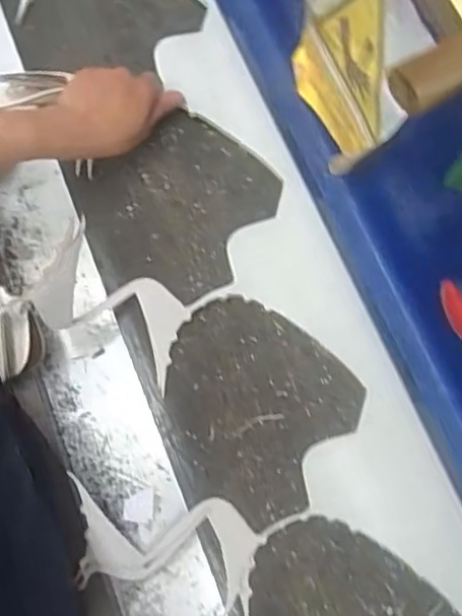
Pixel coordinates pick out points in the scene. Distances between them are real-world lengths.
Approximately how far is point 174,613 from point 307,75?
1.574 feet

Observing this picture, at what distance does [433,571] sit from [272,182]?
1.327 feet

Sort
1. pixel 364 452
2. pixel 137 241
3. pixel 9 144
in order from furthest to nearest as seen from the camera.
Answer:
1. pixel 137 241
2. pixel 364 452
3. pixel 9 144

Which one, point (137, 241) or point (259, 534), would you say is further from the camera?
point (137, 241)

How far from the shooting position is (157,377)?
1.916 ft

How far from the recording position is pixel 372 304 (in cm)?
49.1

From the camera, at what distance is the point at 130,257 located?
61.4 cm

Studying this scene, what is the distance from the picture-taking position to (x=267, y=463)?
1.830 ft

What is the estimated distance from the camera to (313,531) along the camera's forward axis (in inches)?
21.23

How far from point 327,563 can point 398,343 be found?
0.215 m

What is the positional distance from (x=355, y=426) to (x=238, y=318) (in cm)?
15.2

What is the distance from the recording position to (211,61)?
0.662 m

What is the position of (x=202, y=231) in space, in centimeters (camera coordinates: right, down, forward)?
(-3.0, -7.7, 62.0)

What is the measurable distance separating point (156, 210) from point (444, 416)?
1.135ft

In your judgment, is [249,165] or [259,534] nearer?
[259,534]

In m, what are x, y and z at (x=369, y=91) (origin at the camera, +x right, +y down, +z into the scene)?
(0.089, -0.139, 0.398)

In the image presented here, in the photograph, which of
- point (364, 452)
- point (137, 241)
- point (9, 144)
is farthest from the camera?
point (137, 241)

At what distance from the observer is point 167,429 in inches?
22.33

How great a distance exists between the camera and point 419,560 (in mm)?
542

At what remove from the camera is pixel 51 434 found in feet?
1.912

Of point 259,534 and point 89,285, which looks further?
point 89,285

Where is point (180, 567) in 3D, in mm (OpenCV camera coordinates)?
(-49, 246, 560)

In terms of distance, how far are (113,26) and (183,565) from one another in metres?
0.580
